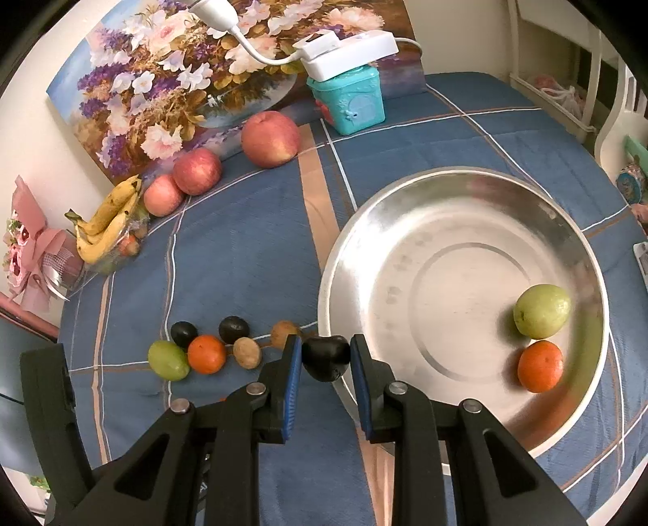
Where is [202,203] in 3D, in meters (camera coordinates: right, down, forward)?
(-0.170, -0.105, 0.311)

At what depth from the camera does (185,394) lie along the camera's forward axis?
19.9cm

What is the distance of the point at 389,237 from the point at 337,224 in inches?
1.93

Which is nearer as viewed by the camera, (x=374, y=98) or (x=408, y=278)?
(x=408, y=278)

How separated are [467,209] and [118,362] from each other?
46.1 centimetres

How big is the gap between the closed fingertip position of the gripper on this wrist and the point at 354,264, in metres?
0.07

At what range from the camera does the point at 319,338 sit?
4.71 inches

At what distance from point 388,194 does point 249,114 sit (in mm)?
269

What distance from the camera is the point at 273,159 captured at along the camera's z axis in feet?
0.90

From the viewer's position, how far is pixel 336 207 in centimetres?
22.4

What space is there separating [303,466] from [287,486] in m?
0.03

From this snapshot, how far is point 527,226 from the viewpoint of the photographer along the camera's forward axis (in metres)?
0.16

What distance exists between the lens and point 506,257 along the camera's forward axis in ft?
0.54

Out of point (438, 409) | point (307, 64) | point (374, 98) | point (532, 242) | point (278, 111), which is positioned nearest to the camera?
point (438, 409)

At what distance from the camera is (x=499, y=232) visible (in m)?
0.17

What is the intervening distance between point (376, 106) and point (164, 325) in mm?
370

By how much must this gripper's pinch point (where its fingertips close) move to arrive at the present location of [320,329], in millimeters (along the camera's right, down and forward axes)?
(-3, -3, 27)

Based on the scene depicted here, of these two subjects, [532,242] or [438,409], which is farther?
[532,242]

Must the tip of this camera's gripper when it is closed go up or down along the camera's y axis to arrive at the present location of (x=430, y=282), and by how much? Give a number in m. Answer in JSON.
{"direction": "up", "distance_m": 0.033}

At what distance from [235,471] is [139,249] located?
1.377ft

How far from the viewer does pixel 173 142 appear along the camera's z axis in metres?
0.30

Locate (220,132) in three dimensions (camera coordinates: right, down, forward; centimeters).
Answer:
(-16.0, -22.6, 31.4)

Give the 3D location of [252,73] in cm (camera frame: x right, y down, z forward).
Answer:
(-9.9, -28.6, 25.0)

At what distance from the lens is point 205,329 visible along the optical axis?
8.75 inches

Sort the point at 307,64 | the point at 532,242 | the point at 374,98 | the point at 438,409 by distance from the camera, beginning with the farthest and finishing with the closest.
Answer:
the point at 374,98 > the point at 307,64 > the point at 532,242 > the point at 438,409

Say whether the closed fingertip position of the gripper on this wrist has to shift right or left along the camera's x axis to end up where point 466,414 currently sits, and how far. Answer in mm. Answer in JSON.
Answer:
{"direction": "right", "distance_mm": 44}

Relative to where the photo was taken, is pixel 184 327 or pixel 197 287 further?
pixel 197 287
